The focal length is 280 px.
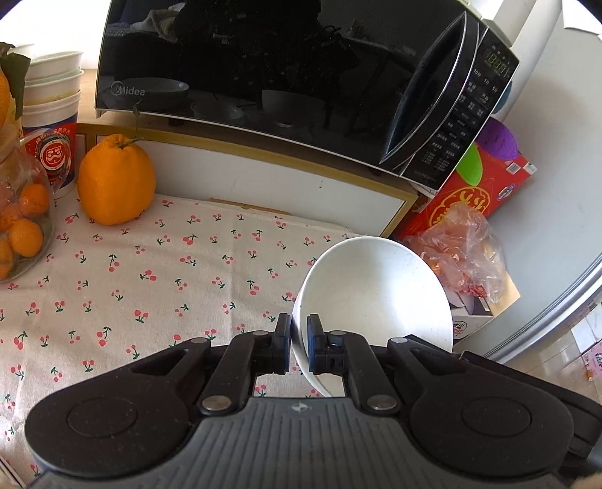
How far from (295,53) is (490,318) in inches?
28.21

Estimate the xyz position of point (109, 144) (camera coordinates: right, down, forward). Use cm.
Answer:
(-18.9, -11.1, 21.7)

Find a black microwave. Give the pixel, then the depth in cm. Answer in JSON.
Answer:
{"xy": [281, 75], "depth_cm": 23.0}

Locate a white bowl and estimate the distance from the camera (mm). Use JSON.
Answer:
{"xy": [376, 293], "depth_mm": 191}

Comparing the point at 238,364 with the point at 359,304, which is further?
the point at 359,304

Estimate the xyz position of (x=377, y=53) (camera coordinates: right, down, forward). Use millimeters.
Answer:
(80, -205, 222)

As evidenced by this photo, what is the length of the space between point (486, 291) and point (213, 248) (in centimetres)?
56.0

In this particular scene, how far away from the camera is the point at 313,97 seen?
252 mm

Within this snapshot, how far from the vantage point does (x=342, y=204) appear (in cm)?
41.6

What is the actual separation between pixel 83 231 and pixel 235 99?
217 millimetres

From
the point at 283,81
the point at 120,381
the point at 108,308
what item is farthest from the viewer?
the point at 283,81

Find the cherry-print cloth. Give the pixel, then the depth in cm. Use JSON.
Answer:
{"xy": [150, 278], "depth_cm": 24.9}

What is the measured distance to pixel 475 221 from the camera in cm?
51.8

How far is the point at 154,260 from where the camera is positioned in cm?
26.4

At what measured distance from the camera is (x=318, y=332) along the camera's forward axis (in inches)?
4.59

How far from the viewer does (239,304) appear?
26.9cm

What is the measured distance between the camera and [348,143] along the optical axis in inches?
11.63

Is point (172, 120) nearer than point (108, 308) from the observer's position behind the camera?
No

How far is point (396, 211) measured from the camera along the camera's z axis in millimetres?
446

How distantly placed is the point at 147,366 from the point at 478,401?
9.4cm
